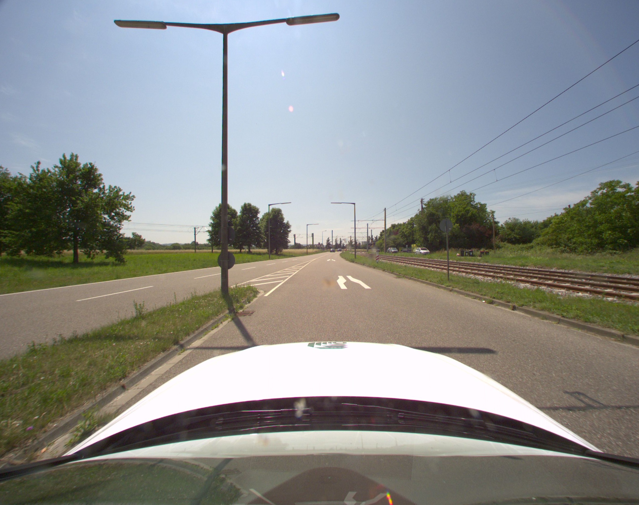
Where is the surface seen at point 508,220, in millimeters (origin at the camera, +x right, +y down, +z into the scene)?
(36167, -5898, 46781)

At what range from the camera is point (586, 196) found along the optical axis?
2992cm

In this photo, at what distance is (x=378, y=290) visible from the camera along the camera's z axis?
362 inches

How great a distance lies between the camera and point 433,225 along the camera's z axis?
46.7 meters

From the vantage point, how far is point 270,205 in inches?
1509

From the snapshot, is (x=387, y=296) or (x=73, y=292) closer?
(x=387, y=296)

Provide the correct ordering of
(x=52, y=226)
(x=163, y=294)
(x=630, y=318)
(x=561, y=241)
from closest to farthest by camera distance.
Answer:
(x=630, y=318)
(x=163, y=294)
(x=52, y=226)
(x=561, y=241)

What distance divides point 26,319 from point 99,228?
68.6 feet

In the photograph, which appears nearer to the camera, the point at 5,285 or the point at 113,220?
the point at 5,285

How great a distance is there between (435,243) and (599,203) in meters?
21.8

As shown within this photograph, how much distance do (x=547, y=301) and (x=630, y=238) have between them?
29937 mm

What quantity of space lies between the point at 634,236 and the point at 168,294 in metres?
38.5

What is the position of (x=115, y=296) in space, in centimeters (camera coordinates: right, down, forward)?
(-725, 155, 832)

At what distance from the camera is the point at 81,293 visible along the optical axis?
28.7ft

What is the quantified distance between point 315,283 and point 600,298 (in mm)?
9019

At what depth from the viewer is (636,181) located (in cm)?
2364

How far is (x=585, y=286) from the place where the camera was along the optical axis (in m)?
8.30

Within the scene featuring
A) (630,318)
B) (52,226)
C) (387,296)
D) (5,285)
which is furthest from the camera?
(52,226)

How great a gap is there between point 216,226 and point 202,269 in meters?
35.6

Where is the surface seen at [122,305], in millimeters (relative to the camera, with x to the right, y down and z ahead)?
(-5919, 1582, 7038)

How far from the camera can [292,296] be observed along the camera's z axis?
824cm

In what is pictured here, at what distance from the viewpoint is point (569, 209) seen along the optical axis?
29358mm

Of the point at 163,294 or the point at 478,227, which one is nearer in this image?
the point at 163,294
